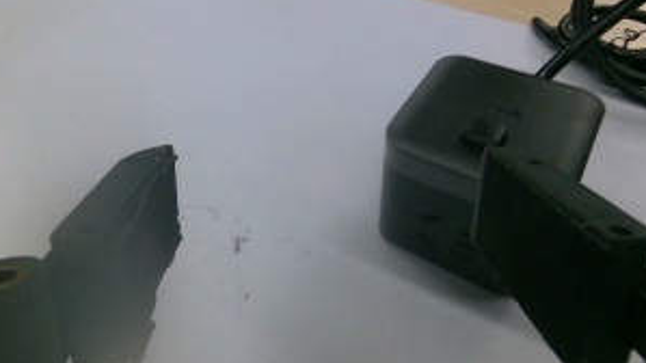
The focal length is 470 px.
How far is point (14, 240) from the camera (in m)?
0.213
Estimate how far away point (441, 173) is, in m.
0.151
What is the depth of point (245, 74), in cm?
28.7
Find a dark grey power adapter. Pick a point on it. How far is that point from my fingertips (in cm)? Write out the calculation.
Where the fingertips would meet: at (321, 173), depth ~ 11.2 cm
Dark grey power adapter: at (480, 106), depth ~ 16.4 cm
Forward = object depth - fingertip depth = 16.4 - 11.2 = 5.2 cm
Right of the fingertips ~ 6.0 cm
Down from the fingertips ~ -2.0 cm
Distance = sqrt(forward**2 + right**2 + down**2) = sqrt(5.2**2 + 6.0**2 + (-2.0)**2) = 8.2 cm
